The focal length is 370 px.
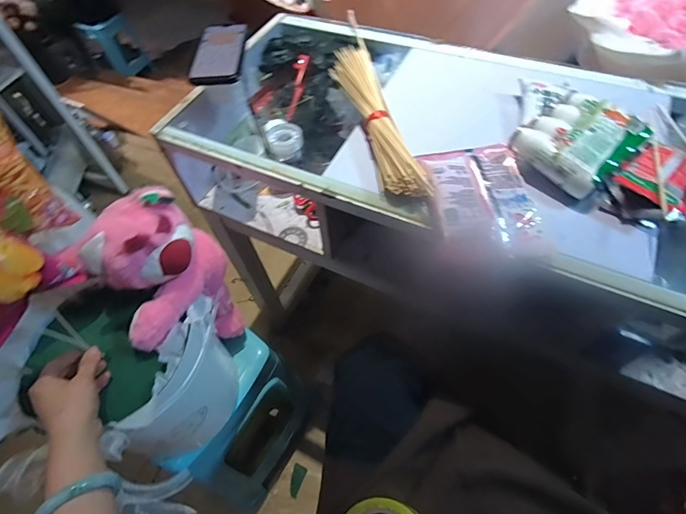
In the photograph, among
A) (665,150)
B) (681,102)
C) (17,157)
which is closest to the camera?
(17,157)

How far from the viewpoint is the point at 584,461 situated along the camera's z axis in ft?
3.504

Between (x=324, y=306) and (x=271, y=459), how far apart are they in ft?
1.556

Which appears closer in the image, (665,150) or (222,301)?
(665,150)

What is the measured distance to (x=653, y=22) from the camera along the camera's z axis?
73.9 cm

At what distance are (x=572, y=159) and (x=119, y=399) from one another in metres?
0.617

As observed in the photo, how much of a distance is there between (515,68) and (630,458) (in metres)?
1.063

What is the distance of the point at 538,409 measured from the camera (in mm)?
1133

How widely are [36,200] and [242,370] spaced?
0.430m

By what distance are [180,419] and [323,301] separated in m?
0.737

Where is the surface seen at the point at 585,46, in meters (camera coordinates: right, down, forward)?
(0.498, -0.434, 0.789)

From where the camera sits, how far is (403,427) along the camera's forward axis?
1.604ft

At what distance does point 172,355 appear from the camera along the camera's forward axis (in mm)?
474

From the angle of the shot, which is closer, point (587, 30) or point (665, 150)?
point (665, 150)

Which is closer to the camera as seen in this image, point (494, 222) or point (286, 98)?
point (494, 222)

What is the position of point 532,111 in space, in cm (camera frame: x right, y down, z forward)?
(26.2, -20.2, 52.8)

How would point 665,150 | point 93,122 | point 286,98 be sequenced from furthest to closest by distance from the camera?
point 93,122
point 286,98
point 665,150

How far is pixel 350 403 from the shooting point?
0.497 meters

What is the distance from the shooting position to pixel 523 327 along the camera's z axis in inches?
21.22

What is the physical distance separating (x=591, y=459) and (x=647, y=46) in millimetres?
1032

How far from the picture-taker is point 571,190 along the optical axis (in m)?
0.454

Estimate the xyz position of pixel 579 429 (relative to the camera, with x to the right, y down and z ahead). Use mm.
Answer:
(674, 493, 1084)

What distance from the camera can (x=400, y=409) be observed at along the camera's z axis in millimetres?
511
